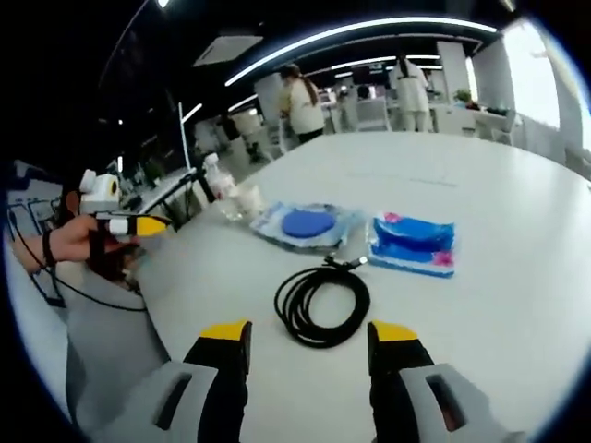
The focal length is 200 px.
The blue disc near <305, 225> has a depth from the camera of 35.6cm.
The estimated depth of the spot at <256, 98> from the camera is 392.4cm.
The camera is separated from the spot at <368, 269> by 25.2cm.
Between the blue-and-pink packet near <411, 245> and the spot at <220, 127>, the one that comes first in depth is the blue-and-pink packet near <411, 245>.
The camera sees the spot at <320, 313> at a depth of 21.9cm.
